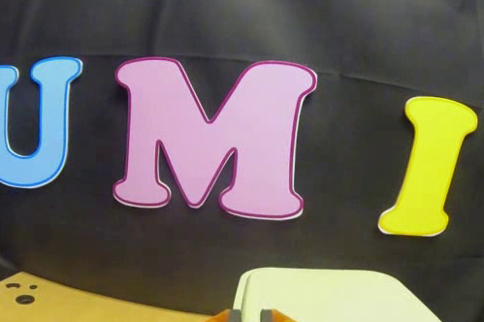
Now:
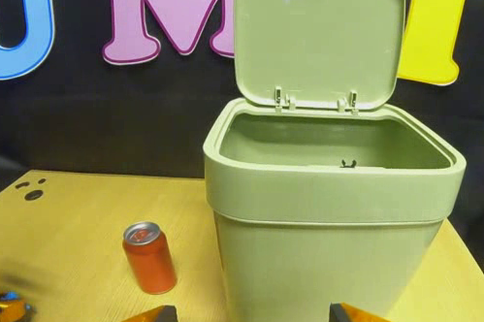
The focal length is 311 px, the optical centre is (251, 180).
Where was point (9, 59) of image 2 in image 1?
[18, 166]
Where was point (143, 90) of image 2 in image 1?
[148, 233]
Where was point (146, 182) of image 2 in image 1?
[139, 312]
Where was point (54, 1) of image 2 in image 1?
[71, 118]
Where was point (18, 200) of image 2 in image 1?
[8, 300]
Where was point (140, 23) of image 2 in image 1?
[153, 167]
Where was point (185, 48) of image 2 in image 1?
[195, 201]
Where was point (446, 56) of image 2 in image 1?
[438, 208]
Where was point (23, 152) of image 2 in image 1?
[18, 258]
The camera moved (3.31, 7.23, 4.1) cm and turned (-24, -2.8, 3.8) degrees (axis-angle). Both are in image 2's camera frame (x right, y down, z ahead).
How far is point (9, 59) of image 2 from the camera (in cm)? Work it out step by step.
Same point in image 1: (18, 166)
Lens distortion: too large to triangulate
Depth by eye ≈ 46.5 cm
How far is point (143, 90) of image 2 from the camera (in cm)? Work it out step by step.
Same point in image 1: (148, 233)
Lens distortion: too large to triangulate
Depth by eye ≈ 55.3 cm
